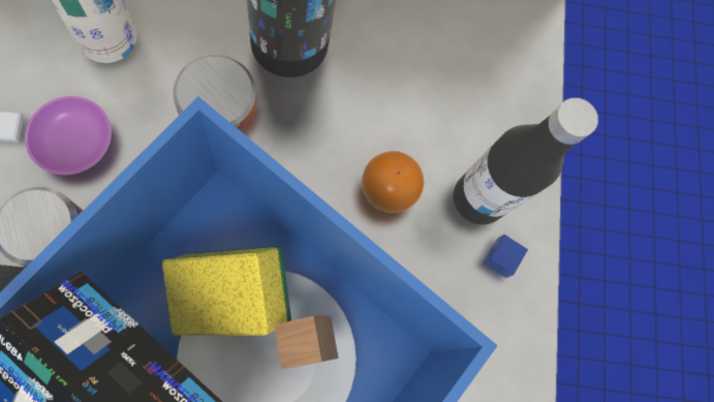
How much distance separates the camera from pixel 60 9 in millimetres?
575

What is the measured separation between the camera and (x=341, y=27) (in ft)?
2.369

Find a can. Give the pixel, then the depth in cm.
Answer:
(218, 88), 64.8 cm

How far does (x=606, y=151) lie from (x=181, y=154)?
112.6 cm

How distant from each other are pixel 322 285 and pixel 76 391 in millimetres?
292

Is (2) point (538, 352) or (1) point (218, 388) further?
(2) point (538, 352)

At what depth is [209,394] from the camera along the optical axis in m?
0.434

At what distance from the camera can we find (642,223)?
4.545 feet

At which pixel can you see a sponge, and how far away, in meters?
[227, 291], 0.538 meters

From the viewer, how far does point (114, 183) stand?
0.475 meters

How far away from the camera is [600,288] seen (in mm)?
1338

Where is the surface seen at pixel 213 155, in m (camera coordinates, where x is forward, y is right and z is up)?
(0.606, -0.138, 0.044)

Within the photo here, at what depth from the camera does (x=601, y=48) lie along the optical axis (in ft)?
4.867

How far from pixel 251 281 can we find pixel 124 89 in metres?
0.288

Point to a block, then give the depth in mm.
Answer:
(505, 255), 653 mm

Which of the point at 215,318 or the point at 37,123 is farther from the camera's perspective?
the point at 37,123

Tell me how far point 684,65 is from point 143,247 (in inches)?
53.26

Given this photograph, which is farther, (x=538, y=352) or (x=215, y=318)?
(x=538, y=352)

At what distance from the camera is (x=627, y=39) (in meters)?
1.497

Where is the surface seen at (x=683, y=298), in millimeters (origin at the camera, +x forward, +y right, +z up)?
(1355, 674, -201)
